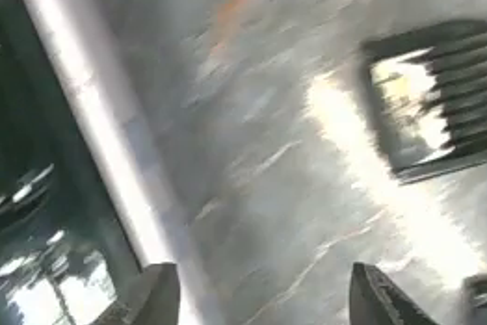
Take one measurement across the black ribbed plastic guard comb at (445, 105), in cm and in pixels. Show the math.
Actual size ≈ 4.9 cm
Endpoints: (426, 26), (461, 168)
Size in pixels = √((461 − 426)² + (168 − 26)²) = 146 px
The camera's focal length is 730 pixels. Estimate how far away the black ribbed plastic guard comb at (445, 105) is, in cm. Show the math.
Distance from the camera = focal length × actual size ÷ size in pixels = 730 × 4.9 ÷ 146 = 24.5 cm
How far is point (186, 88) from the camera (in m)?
0.247
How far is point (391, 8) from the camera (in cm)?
24.6
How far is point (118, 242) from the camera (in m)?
0.198
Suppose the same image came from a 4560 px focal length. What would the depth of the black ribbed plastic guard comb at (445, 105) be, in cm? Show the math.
Distance from the camera = focal length × actual size ÷ size in pixels = 4560 × 4.9 ÷ 146 = 153.0 cm
